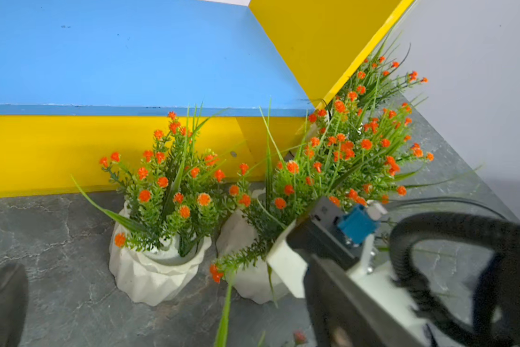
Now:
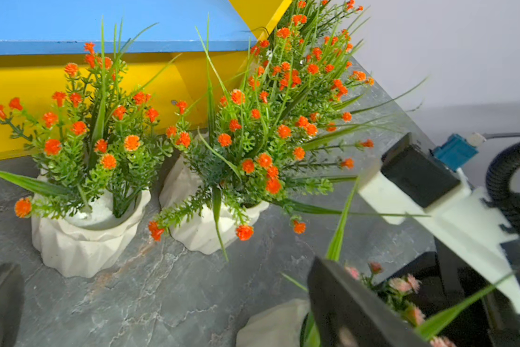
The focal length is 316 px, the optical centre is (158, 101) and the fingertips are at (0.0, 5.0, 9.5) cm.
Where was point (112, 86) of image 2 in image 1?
[189, 149]
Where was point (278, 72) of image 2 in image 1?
[334, 142]
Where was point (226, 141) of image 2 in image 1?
[281, 204]
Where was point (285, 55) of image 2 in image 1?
[341, 127]
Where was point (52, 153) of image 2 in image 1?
[144, 200]
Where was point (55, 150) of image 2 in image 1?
[146, 198]
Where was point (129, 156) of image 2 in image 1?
[199, 209]
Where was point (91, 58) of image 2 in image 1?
[173, 126]
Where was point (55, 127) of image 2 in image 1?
[145, 179]
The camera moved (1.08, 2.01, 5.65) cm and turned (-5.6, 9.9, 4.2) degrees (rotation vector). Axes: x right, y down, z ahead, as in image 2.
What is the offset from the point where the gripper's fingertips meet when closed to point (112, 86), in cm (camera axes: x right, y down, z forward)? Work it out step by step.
Same point in image 1: (189, 149)
Lens distortion: small, but non-square pixels can throw off triangulation
Depth ~ 20.1 cm
Right of the camera = (x - centre x) * depth / focal length = (112 - 158) * 20.1 / 316 = -2.9 cm
Down from the camera = (y - centre y) * depth / focal length = (86 - 101) * 20.1 / 316 = -1.0 cm
From the fingertips = (right, down, depth) - fingertips = (-2.9, -1.0, 20.1) - (0.0, 5.0, 9.5) = (-2.9, -6.0, 10.6) cm
If I closed now, would that point be between the fingertips? no
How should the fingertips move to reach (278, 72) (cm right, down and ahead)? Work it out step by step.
Same point in image 1: (334, 142)
Lens distortion: small, but non-square pixels can throw off triangulation
Depth ~ 28.2 cm
Right of the camera ~ 10.7 cm
Down from the camera ~ -2.4 cm
From the fingertips = (right, down, depth) - fingertips = (10.7, -2.4, 28.2) - (0.0, 5.0, 9.5) = (10.7, -7.4, 18.7) cm
If I closed now, would that point be between the fingertips? no
